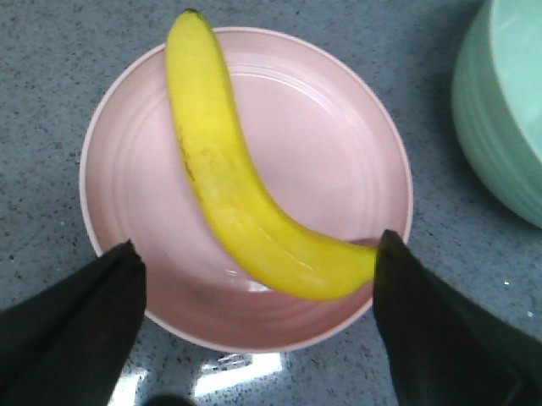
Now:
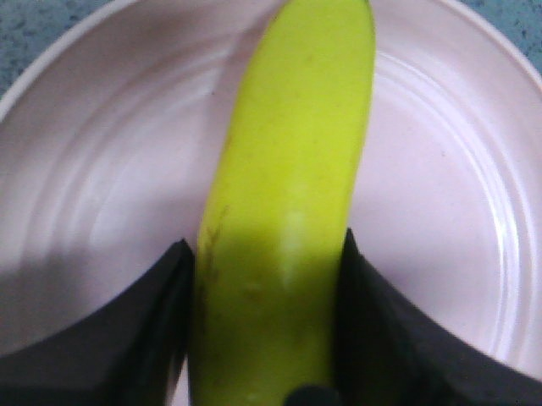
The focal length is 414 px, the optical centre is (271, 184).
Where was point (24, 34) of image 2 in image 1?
[105, 76]
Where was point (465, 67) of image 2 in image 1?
[315, 69]
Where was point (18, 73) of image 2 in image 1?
[103, 93]
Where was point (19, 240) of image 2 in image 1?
[113, 157]
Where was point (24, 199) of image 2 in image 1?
[115, 138]
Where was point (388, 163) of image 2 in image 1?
[288, 120]
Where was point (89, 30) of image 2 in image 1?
[140, 63]
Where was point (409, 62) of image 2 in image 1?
[289, 70]
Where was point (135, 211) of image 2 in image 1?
[163, 148]
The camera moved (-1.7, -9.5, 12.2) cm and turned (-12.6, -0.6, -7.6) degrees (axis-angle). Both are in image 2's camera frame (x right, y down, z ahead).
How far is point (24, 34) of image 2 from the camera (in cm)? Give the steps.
Same point in image 1: (105, 76)
Lens distortion: small
Corrected for the turn = (105, 76) rotated by (12.6, 0.6, 7.6) degrees = (118, -52)
Disparity in x = 118 - 24 = 94 px
Pixels from centre = 118 - 271 = -153 px
Depth = (focal length * move right - pixels from centre * move ahead) / disparity = (414 * (-1.7) - (-153) * 12.2) / 94 = (-703.8 - (-1866.6)) / 94 = 1162.8 / 94 = 12.4 cm
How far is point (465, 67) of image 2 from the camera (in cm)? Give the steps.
Same point in image 1: (315, 69)
Lens distortion: small
Corrected for the turn = (315, 69) rotated by (12.6, 0.6, 7.6) degrees = (346, -29)
Disparity in x = 346 - 465 = -119 px
Pixels from centre = 346 - 271 = 75 px
Depth = (focal length * move right - pixels from centre * move ahead) / disparity = (414 * (-1.7) - 75 * 12.2) / (-119) = (-703.8 - 915) / (-119) = -1618.8 / (-119) = 13.6 cm
